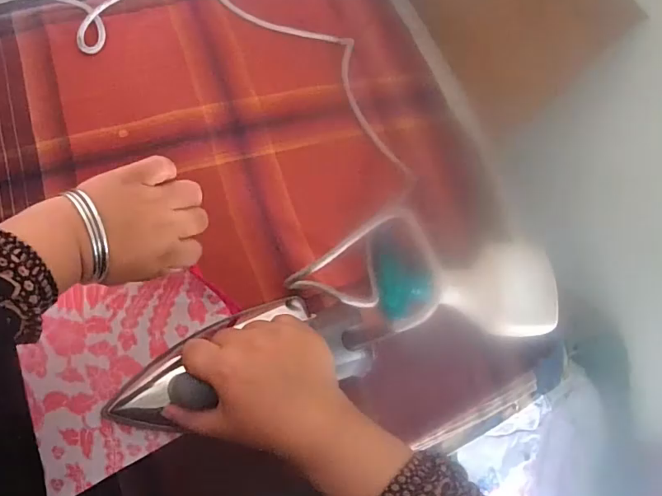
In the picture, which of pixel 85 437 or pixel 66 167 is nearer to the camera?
pixel 85 437

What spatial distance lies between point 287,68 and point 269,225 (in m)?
0.198

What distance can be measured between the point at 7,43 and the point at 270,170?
33.4cm

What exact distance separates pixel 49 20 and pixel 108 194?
312 millimetres

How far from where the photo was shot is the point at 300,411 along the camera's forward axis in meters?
0.323

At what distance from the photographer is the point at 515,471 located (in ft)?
2.676

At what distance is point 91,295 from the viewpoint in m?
0.416

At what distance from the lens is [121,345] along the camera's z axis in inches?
16.33

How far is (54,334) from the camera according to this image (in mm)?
395

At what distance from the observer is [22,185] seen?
0.423 m

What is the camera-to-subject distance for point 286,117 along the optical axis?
54.6 cm

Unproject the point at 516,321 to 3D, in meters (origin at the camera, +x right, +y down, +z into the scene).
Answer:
(0.202, 0.071, 0.514)

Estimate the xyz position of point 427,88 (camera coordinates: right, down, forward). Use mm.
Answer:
(136, -207, 641)

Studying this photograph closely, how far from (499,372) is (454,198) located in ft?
0.675

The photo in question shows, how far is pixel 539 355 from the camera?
585 millimetres

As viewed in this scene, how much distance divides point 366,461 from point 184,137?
0.356 m

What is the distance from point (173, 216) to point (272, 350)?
0.122m

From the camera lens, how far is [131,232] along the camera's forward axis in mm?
337

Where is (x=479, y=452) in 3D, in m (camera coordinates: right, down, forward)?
(0.275, 0.334, 0.802)
